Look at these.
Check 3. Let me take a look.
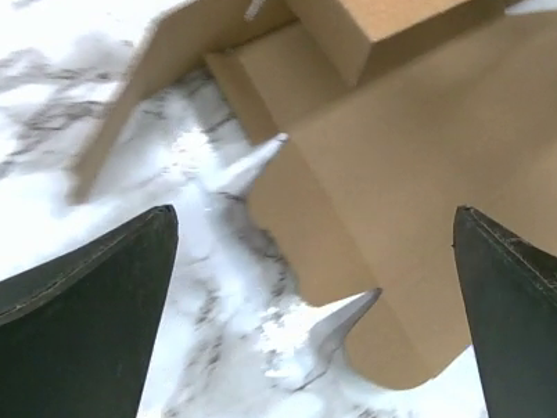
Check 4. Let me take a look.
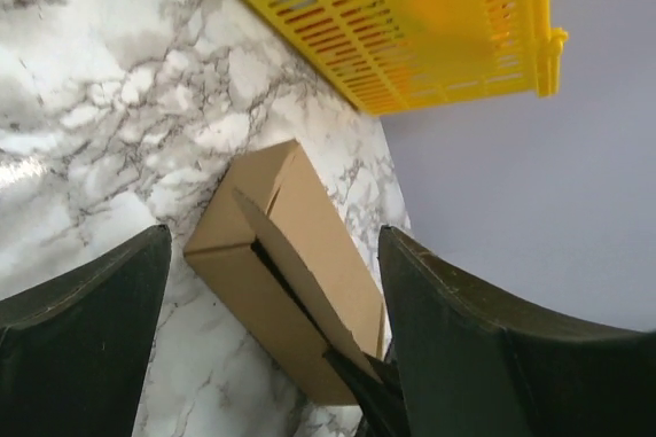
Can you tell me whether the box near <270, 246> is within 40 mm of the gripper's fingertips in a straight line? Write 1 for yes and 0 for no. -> 0
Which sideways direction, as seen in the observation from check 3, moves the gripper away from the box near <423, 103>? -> Left.
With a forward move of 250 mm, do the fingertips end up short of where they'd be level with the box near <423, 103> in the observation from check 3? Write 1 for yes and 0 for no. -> 0
